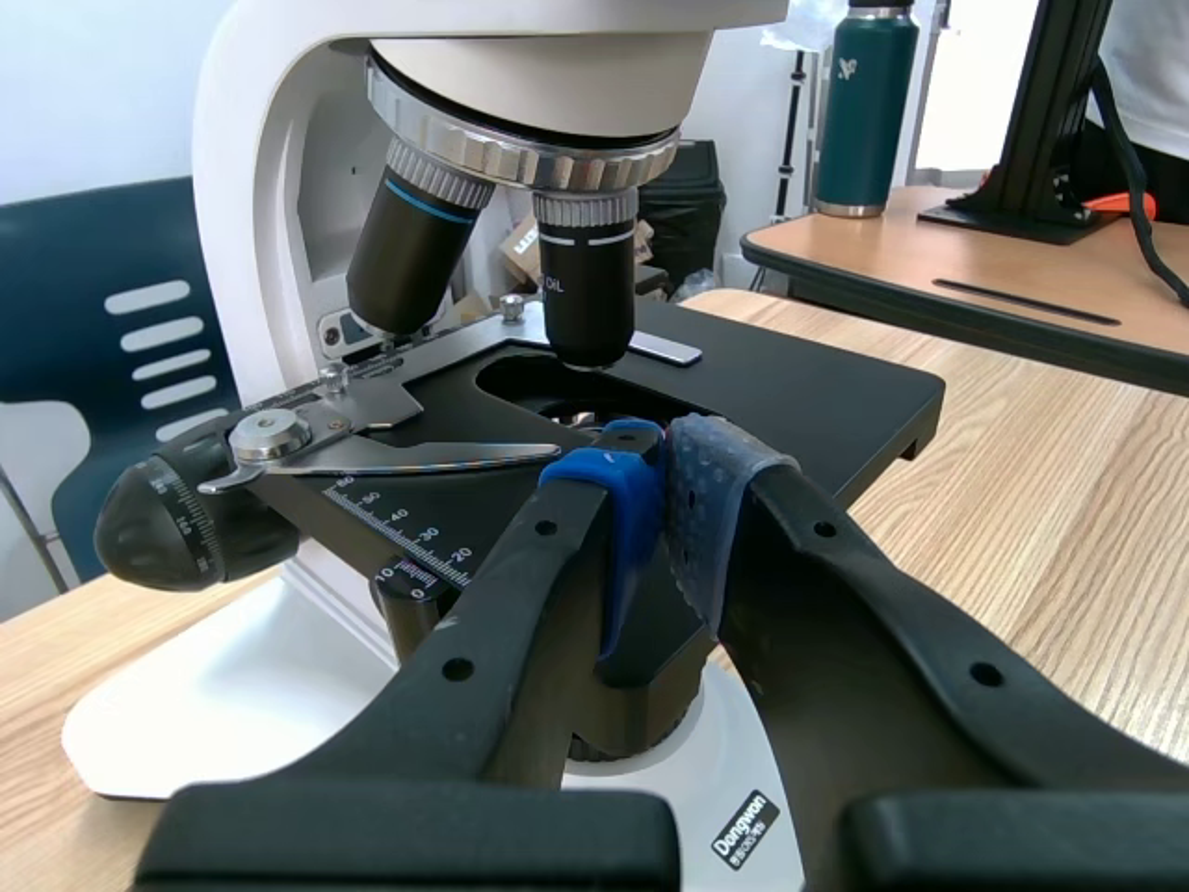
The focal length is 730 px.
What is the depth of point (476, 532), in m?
0.143
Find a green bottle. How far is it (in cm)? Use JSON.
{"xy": [864, 84], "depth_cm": 90.0}
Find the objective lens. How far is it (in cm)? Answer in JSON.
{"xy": [589, 281], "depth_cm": 16.1}
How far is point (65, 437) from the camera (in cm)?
104.1
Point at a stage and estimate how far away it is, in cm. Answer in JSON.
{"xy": [783, 383], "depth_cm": 19.3}
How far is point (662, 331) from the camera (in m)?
0.226
